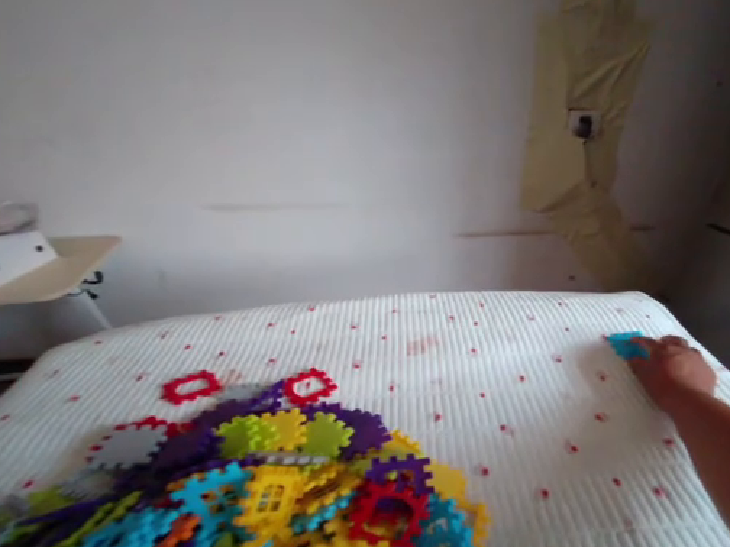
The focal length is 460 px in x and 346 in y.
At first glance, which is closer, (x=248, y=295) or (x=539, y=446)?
(x=539, y=446)

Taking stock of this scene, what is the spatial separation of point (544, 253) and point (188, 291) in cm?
110.5

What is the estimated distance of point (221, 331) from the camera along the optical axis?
66.3 cm

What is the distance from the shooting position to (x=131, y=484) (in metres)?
0.415

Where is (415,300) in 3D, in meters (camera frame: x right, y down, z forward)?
(0.080, 0.055, 0.691)

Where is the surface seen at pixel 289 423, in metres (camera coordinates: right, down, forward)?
(-0.068, 0.188, 0.436)

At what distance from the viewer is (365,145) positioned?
4.180 feet

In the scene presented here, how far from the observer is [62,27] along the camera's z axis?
130.3cm

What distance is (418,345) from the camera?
1.889 feet

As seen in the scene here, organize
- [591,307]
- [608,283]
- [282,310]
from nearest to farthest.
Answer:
[591,307], [282,310], [608,283]

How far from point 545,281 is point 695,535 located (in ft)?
3.990

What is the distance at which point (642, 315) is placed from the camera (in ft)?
1.888

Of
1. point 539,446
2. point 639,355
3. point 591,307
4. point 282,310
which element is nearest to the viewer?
point 539,446

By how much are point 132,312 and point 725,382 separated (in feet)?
4.786

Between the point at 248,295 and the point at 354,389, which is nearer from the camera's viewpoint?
the point at 354,389

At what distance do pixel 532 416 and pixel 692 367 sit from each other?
0.594 ft

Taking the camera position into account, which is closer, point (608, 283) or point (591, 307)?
point (591, 307)

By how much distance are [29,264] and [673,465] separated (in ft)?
4.420

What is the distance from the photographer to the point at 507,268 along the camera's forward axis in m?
1.429

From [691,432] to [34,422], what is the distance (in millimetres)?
637

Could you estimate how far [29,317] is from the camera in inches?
58.90

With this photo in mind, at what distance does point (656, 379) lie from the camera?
0.414m

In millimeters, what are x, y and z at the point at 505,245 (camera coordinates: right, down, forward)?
(447, -118, 1395)
